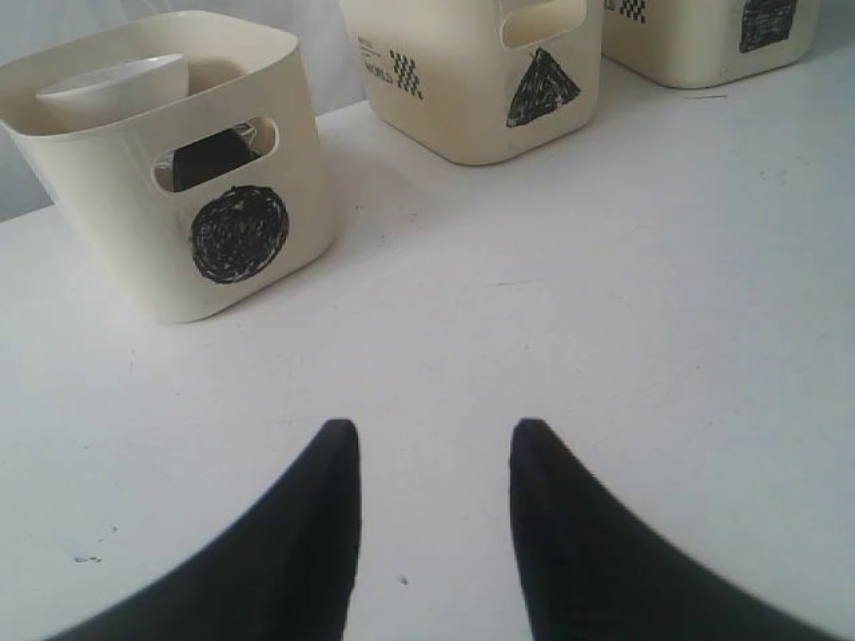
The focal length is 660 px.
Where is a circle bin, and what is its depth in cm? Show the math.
Position in the image: (175, 175)
Endpoints: (58, 205), (315, 121)
Apparent size = √((315 − 58)² + (205 − 121)²) = 270 px
True size ≈ 15.7 cm
Distance from the camera = focal length × true size / apparent size = 660 × 15.7 / 270 = 38.4 cm
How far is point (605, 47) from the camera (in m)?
0.667
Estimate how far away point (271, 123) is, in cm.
39.0
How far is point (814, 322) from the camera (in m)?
0.344
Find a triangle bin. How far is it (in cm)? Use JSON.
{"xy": [469, 72], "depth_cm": 48.6}
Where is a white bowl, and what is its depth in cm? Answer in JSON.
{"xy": [108, 90], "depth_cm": 47.7}
